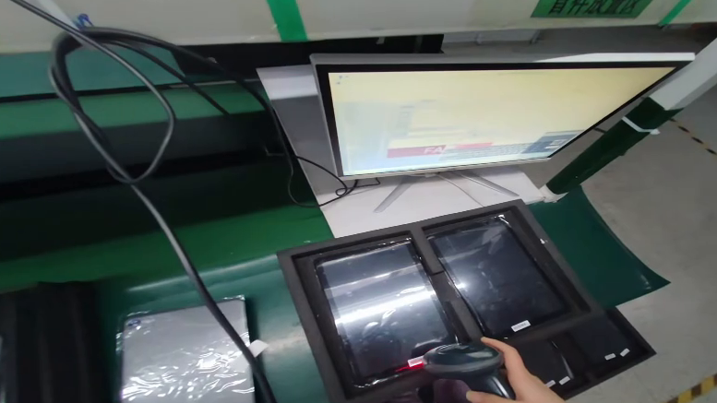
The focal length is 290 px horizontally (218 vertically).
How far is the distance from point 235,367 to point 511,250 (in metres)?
0.494

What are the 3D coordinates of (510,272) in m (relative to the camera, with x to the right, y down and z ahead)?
(0.248, 0.150, 0.429)

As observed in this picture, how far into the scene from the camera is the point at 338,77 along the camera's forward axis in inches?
12.44

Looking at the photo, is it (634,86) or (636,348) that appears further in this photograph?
(636,348)

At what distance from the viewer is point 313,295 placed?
429 mm

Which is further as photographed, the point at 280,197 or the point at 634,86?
the point at 280,197

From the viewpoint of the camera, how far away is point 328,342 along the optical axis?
377 mm

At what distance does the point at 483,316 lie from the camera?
1.270 feet

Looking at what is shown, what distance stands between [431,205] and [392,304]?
593 mm

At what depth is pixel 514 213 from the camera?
50.3 cm

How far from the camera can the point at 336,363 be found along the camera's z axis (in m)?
0.360

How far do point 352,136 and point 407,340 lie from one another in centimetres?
37.1

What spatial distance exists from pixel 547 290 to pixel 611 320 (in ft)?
1.660

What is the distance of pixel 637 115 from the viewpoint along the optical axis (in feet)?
1.352

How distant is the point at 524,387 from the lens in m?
0.215

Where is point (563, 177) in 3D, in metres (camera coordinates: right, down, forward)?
(0.413, -0.070, 0.552)

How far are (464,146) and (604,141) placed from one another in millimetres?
248

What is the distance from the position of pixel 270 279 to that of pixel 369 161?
31.5cm

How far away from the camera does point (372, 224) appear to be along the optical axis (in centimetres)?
57.4

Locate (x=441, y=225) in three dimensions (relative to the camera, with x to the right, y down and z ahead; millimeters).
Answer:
(141, 53, 485)

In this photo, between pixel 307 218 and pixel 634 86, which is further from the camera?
pixel 307 218
